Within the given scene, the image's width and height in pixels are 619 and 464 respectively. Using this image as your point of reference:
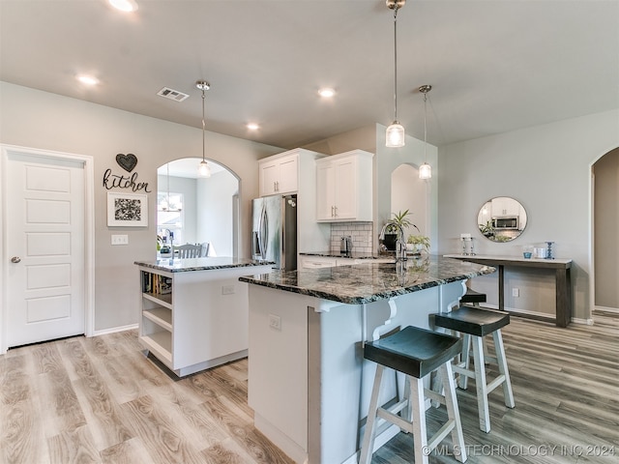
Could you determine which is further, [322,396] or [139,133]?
[139,133]

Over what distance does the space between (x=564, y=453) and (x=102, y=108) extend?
5061 mm

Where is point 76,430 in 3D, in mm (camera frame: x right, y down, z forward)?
(-1408, 1203, 1909)

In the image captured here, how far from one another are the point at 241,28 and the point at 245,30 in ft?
0.11

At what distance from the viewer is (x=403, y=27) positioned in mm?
2293

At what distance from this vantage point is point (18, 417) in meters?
2.04

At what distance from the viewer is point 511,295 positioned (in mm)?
4688

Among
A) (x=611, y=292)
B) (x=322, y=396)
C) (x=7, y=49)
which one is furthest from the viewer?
(x=611, y=292)

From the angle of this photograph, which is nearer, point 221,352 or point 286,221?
point 221,352

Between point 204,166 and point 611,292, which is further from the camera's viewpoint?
point 611,292

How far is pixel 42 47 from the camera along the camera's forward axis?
101 inches

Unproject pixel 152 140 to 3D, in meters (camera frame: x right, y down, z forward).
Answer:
(-2.04, -1.19, 4.10)

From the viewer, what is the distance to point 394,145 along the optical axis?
97.1 inches

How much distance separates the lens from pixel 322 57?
269cm

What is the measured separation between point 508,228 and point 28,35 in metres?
5.82

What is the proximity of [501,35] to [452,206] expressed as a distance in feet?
11.0

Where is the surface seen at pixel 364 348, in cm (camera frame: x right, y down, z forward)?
(28, 59, 159)

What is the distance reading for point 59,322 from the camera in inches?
139

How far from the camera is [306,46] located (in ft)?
8.36

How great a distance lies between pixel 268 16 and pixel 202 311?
2.32 m

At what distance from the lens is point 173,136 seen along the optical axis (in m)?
4.29

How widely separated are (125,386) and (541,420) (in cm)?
294

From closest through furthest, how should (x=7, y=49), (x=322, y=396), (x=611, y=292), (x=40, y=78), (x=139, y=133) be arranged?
(x=322, y=396) → (x=7, y=49) → (x=40, y=78) → (x=139, y=133) → (x=611, y=292)
